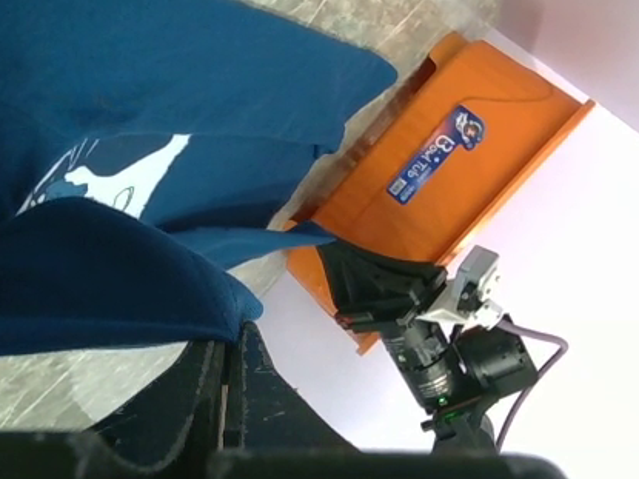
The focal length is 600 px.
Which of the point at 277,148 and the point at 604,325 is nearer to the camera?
the point at 277,148

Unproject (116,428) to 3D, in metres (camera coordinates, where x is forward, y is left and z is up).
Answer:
(0.077, 0.027, -0.025)

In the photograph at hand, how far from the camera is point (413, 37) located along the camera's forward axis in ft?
1.954

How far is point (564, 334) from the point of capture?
2.883 feet

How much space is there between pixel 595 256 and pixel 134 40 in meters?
0.778

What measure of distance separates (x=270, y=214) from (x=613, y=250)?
51.3cm

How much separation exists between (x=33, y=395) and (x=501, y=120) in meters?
0.522

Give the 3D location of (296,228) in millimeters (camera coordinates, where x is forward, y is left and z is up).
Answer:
(638, 25, 11)

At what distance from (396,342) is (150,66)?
15.51 inches

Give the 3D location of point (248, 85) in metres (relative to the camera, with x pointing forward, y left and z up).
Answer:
(0.359, 0.043, 0.091)

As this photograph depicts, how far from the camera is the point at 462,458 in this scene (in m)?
0.034

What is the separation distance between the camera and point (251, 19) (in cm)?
31.6

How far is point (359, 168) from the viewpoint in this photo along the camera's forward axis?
686mm

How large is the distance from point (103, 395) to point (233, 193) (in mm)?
281

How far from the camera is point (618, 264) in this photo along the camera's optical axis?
864 mm

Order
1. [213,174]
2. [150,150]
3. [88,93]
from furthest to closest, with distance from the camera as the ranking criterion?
[213,174] > [150,150] > [88,93]

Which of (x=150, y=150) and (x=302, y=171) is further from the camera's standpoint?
(x=302, y=171)

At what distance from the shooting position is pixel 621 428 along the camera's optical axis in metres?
0.863

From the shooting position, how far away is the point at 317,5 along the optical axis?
0.382 m

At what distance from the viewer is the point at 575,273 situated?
0.876 metres

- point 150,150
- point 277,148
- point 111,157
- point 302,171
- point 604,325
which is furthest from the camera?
point 604,325

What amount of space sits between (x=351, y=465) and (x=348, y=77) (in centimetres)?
48.0

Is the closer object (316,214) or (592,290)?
(316,214)
